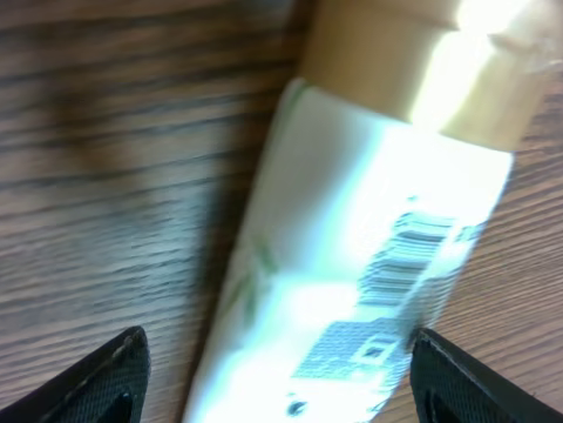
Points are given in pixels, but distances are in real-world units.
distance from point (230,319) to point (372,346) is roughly 40 mm
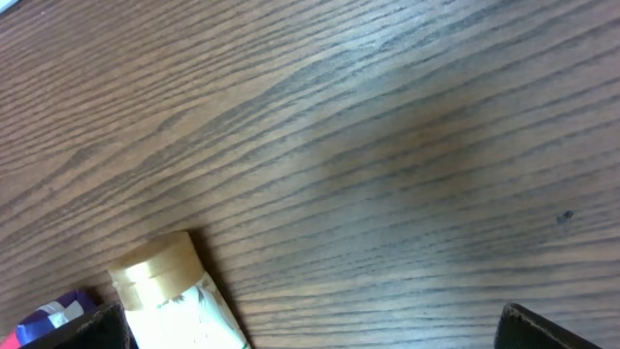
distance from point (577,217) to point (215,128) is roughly 190 mm
